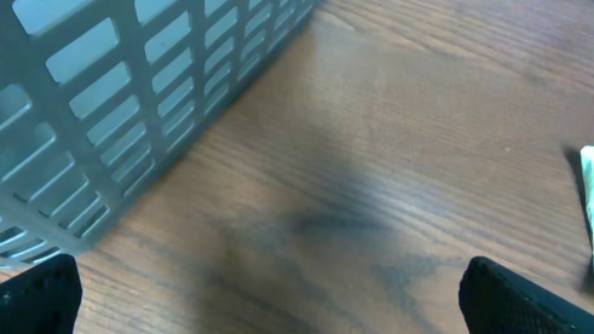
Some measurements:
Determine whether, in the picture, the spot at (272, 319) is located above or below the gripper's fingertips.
Below.
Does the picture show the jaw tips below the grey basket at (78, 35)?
Yes.
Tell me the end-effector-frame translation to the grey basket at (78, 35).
0.060 meters to the left; 0.047 meters up; 0.055 meters forward.
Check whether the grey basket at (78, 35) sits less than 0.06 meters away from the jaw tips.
No.
